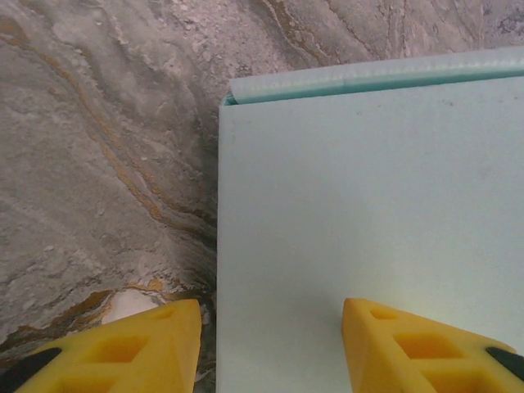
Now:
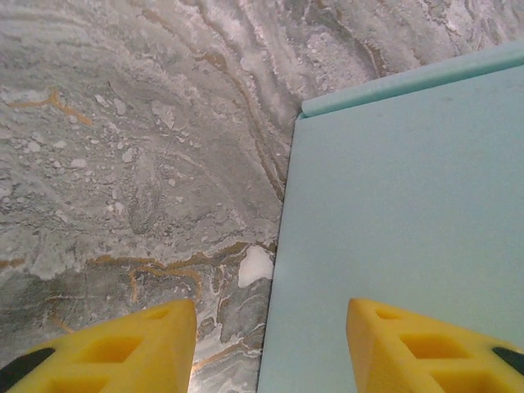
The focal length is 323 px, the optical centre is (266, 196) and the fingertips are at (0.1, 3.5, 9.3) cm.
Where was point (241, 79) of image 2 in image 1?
[61, 57]
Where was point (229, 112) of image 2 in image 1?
[45, 109]
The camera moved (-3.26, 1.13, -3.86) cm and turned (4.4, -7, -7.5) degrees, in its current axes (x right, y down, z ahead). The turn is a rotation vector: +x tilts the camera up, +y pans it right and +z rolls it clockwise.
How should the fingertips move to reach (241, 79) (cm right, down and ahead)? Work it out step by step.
In image 1: (61, 57)
Lens distortion: small
With the camera's turn undone = (61, 57) rotated by (-4.4, 7, 7.5) degrees = (134, 72)
Shift in x = 134 − 241 = -107 px
Pixels from centre = 134 − 266 = -132 px
Depth = (focal length × move right − pixels from centre × move ahead) ÷ shift = (323 × (-3.26) − (-132) × (-3.86)) ÷ (-107) = (-1052.98 − 509.52) ÷ (-107) = -1562.5 ÷ (-107) = 14.6 cm
Right of the camera = (x − centre x) × depth ÷ focal length = (241 − 266) × 14.6 ÷ 323 = -1.1 cm
Down from the camera = (y − centre y) × depth ÷ focal length = (79 − 196) × 14.6 ÷ 323 = -5.3 cm
From the fingertips = (right, down, depth) − fingertips = (-1.1, -5.3, 14.6) − (0.1, 3.5, 9.3) = (-1.2, -8.8, 5.3) cm
Between the fingers? no
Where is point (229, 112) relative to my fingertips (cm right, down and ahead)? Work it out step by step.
In image 1: (45, 109)
Lens distortion: small
With the camera's turn undone = (45, 109) rotated by (-4.4, 7, 7.5) degrees = (112, 117)
Shift in x = 112 − 229 = -117 px
Pixels from centre = 112 − 266 = -154 px
Depth = (focal length × move right − pixels from centre × move ahead) ÷ shift = (323 × (-3.26) − (-154) × (-3.86)) ÷ (-117) = (-1052.98 − 594.44) ÷ (-117) = -1647.42 ÷ (-117) = 14.1 cm
Right of the camera = (x − centre x) × depth ÷ focal length = (229 − 266) × 14.1 ÷ 323 = -1.6 cm
Down from the camera = (y − centre y) × depth ÷ focal length = (112 − 196) × 14.1 ÷ 323 = -3.7 cm
From the fingertips = (right, down, depth) − fingertips = (-1.6, -3.7, 14.1) − (0.1, 3.5, 9.3) = (-1.7, -7.2, 4.8) cm
Between the fingers? no
